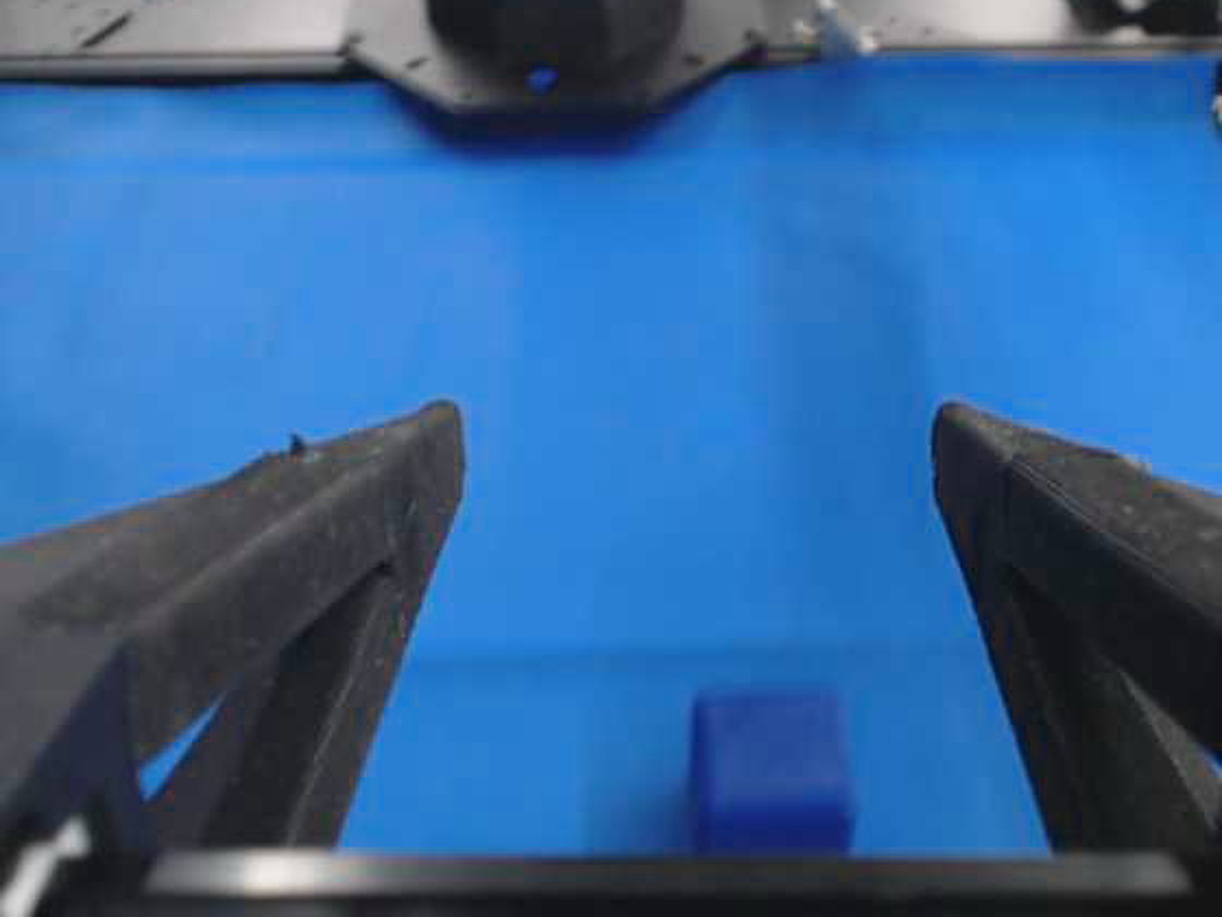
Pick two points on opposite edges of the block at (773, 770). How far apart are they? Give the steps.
Actual size ≈ 4.0 cm
Endpoints: (688, 770), (847, 770)
Apparent size = 847 - 688 = 159 px
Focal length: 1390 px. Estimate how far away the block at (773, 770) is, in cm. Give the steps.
Depth = focal length * actual size / apparent size = 1390 * 4.0 / 159 = 35.0 cm
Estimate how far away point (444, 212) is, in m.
0.58
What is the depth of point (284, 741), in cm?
13.0
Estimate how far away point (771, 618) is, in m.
0.44
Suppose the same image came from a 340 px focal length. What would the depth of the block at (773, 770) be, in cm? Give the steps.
Depth = focal length * actual size / apparent size = 340 * 4.0 / 159 = 8.6 cm
